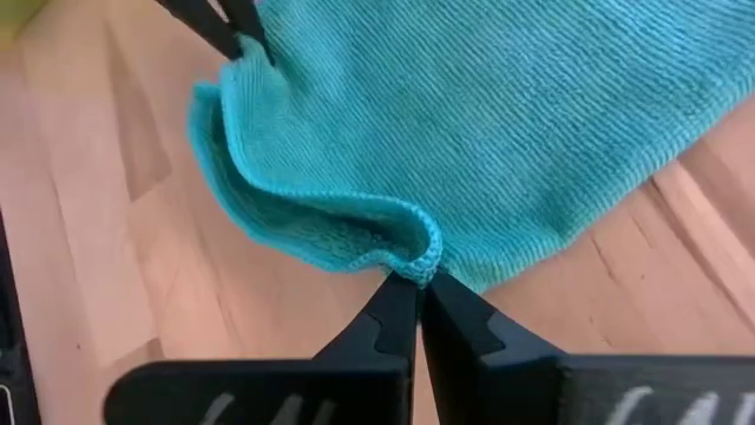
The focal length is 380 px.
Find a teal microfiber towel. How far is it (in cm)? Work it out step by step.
Pixel: (450, 124)
Endpoints: (194, 145), (688, 145)
Size in the image = 688 - 194 = 494 px
Real size ≈ 17.9 cm
Distance = focal length · real size / size in the image = 380 · 17.9 / 494 = 13.8 cm
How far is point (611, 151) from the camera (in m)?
0.12
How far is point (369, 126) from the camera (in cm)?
14.9
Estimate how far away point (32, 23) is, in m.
0.26
